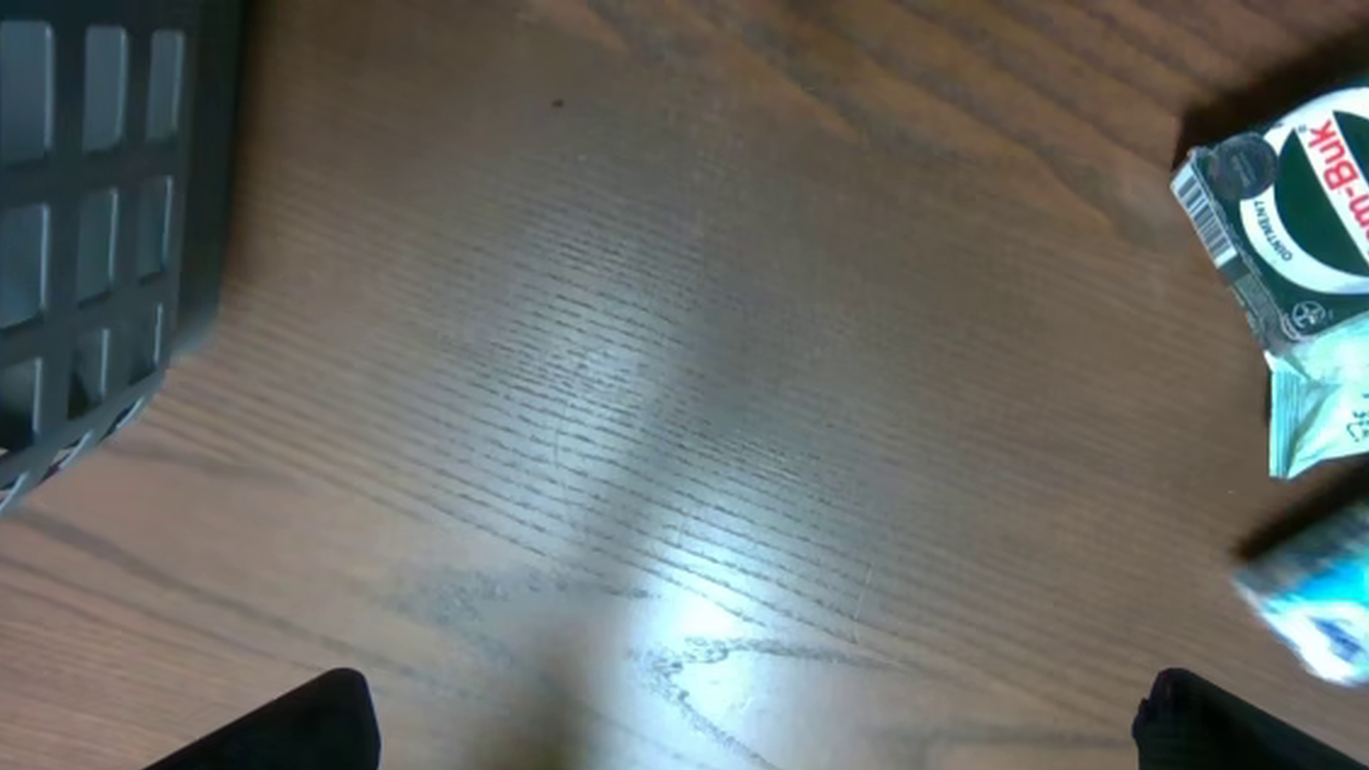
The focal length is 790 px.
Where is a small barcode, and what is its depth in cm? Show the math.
Position in the image: (1188, 183)
Opposite edges: (1180, 173), (1227, 261)
Size in pixels = √((1227 − 1180)² + (261 − 173)²) = 100 px
Physical size ≈ 2.9 cm
Distance = focal length × physical size ÷ size in pixels = 790 × 2.9 ÷ 100 = 22.9 cm
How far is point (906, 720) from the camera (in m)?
0.327
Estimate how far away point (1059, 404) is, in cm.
27.2
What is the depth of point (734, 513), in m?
0.291
